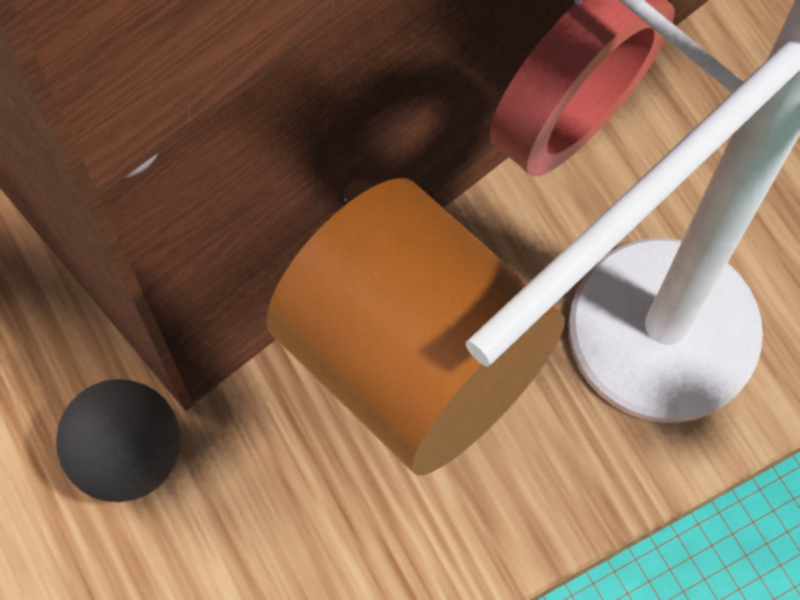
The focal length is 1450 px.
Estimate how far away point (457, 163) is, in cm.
87.7
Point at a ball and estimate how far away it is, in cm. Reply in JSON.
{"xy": [118, 440], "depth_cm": 75.4}
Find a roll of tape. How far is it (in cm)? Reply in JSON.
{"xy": [565, 74], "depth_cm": 64.5}
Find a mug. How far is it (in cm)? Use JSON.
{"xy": [407, 323], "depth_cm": 50.7}
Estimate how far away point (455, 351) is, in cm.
50.0
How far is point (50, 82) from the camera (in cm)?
57.6
